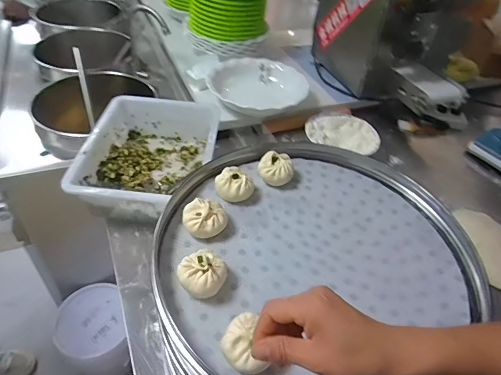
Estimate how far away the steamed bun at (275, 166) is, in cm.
68.1
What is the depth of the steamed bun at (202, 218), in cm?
57.9
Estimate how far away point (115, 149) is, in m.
0.815
